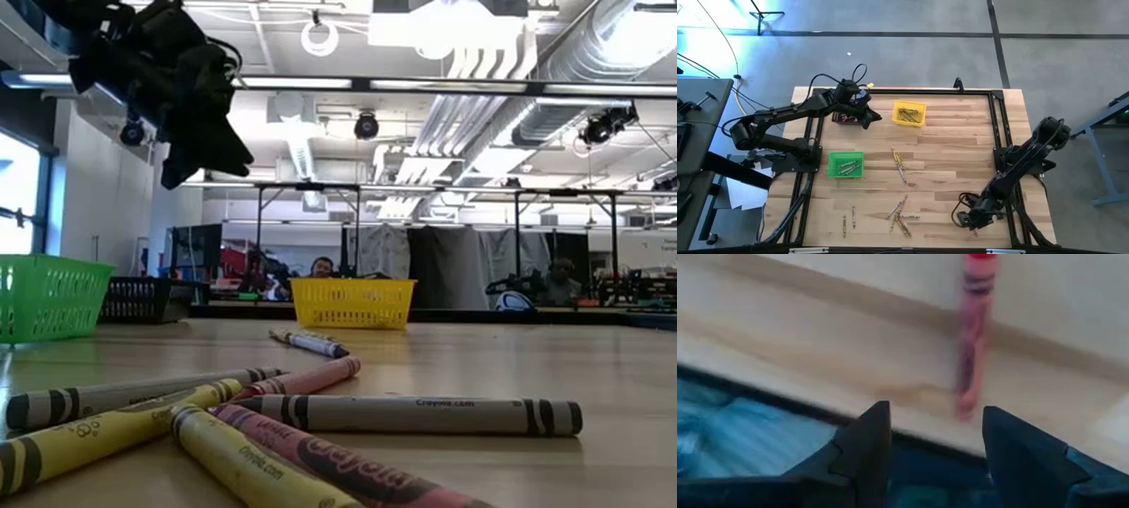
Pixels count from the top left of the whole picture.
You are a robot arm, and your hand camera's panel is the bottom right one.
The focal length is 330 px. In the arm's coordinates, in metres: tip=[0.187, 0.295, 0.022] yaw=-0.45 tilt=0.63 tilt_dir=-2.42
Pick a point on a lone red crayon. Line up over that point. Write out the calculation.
Lone red crayon: at (974, 300)
Spot straight below the gripper: (961, 358)
Offset right in the picture ≈ 0.001 m
Offset up in the picture ≈ 0.028 m
Picture right, in the arm's axes = (cos(yaw), sin(yaw)) = (cos(-0.45), sin(-0.45)) = (0.900, -0.435)
Picture up, in the arm's axes = (-sin(yaw), cos(yaw)) = (0.435, 0.900)
Move = offset right × picture right + offset up × picture up = 0.001 × (0.900, -0.435) + 0.028 × (0.435, 0.900) = (0.013, 0.025) m
New position = tip + move = (0.187, 0.295) + (0.013, 0.025) = (0.200, 0.320) m
Distance to move = √(0.013² + 0.025²) = 0.028 m
Lined up already (within 0.02 m)? 0.028 ≥ 0.02, so no
